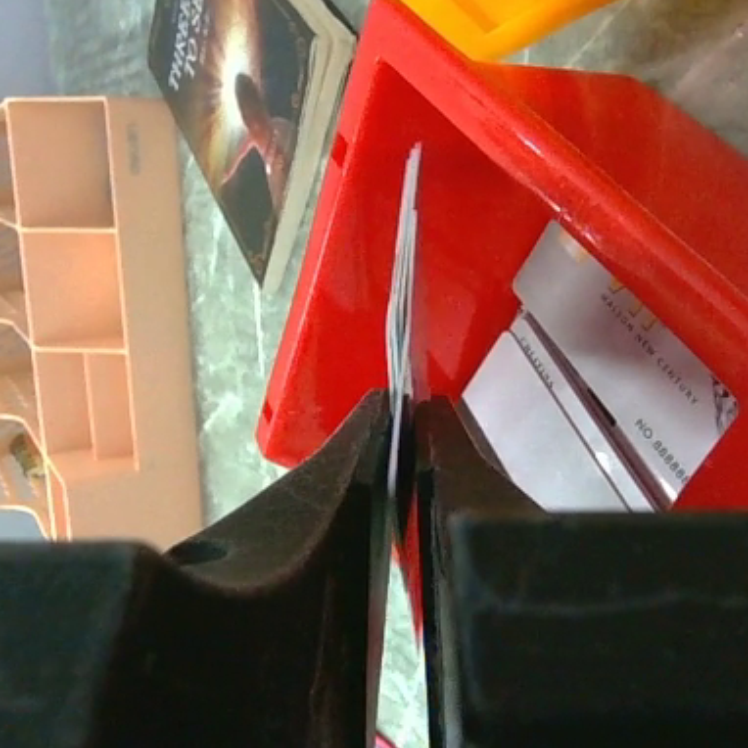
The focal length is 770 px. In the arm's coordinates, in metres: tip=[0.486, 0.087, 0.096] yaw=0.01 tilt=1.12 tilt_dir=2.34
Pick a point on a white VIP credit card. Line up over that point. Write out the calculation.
White VIP credit card: pixel (668, 404)
Spot straight below the gripper: (662, 352)
Gap right in the picture ≈ 0.003 m
Gap up in the picture ≈ -0.012 m
Picture right, in the arm's axes = (cos(yaw), sin(yaw)) = (cos(0.01), sin(0.01)) = (1.000, 0.010)
Picture up, in the arm's axes = (-sin(yaw), cos(yaw)) = (-0.010, 1.000)
Move = gap right · picture right + gap up · picture up = 0.003 · (1.000, 0.010) + (-0.012) · (-0.010, 1.000) = (0.003, -0.012) m
Goal = tip + move = (0.486, 0.087) + (0.003, -0.012) = (0.489, 0.075) m
Distance to move = √(0.003² + (-0.012)²) = 0.012 m
Lined up already (within 0.02 m)? 0.012 < 0.02, so yes
